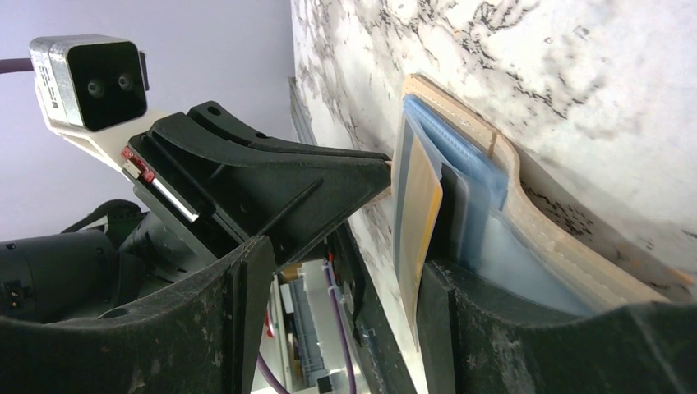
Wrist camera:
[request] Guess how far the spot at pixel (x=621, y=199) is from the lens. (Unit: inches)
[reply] 2.8
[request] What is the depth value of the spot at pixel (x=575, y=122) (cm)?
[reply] 7.8
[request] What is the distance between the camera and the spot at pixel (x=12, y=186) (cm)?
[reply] 54.7
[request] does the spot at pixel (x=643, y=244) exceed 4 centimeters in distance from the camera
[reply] yes
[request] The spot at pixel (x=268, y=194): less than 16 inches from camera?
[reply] yes
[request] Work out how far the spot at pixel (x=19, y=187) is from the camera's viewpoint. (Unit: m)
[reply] 0.551
